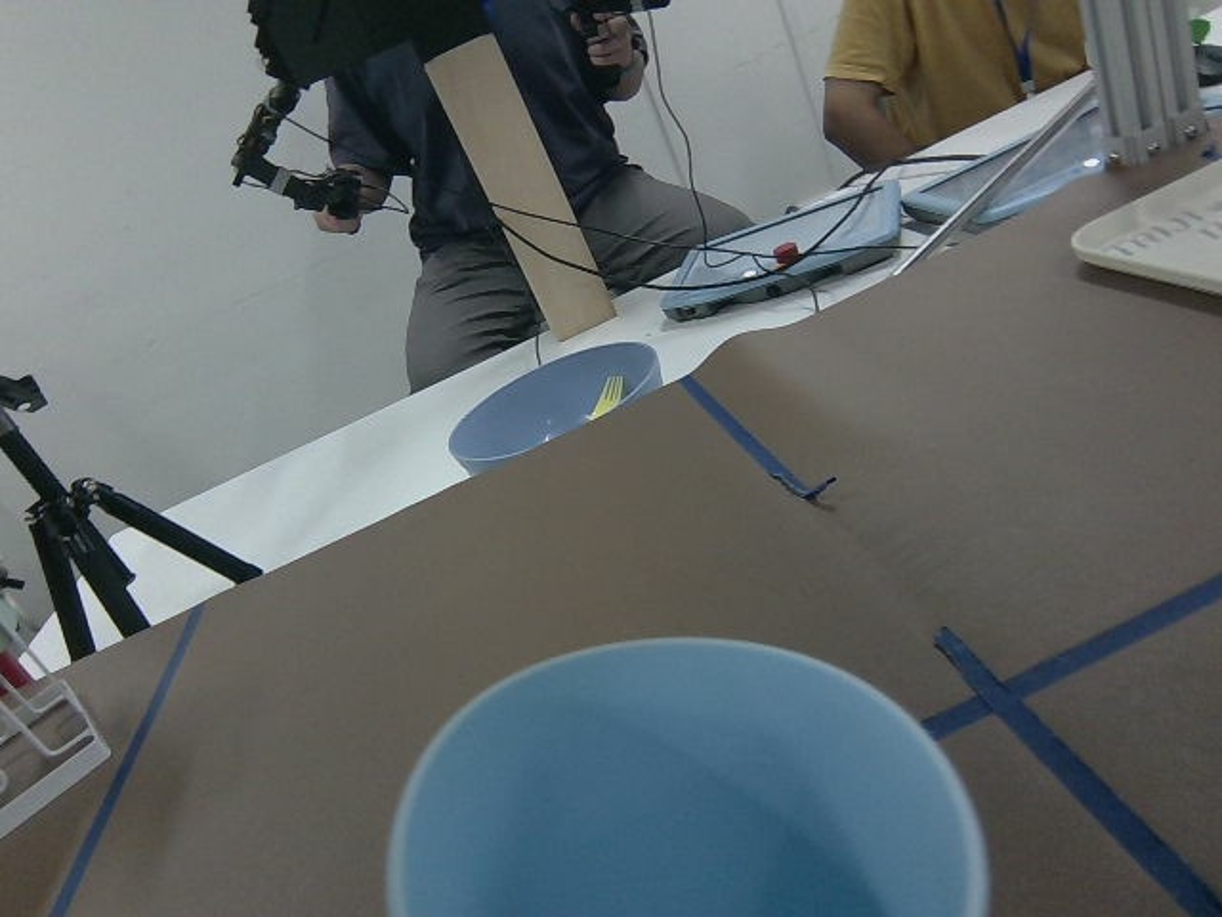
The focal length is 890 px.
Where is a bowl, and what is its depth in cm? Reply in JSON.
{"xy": [548, 402], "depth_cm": 84.6}
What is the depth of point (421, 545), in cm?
59.6
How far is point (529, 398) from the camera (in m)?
0.844
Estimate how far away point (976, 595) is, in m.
0.351
